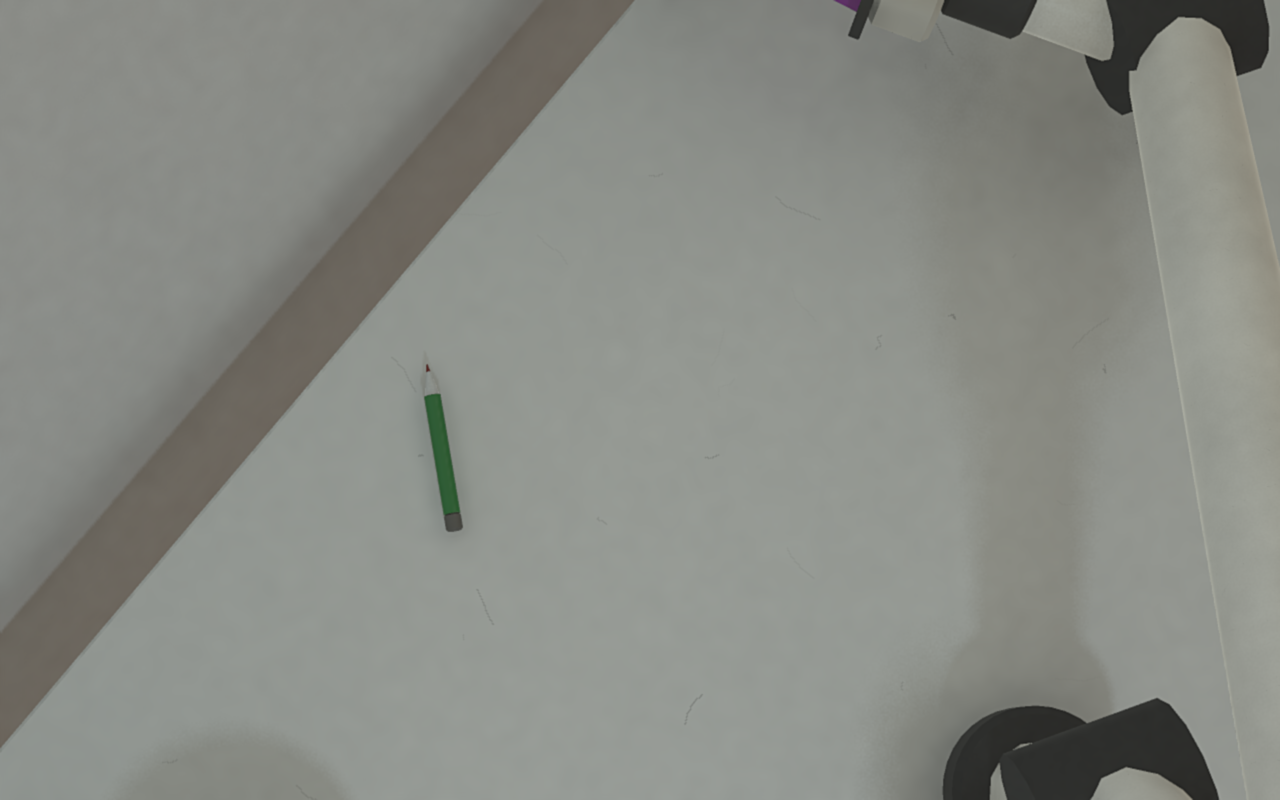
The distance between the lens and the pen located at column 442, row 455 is 946 millimeters.
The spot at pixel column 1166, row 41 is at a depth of 879 millimeters.
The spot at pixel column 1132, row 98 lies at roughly 891 millimeters from the camera.
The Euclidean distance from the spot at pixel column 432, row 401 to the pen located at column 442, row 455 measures 29 millimeters.
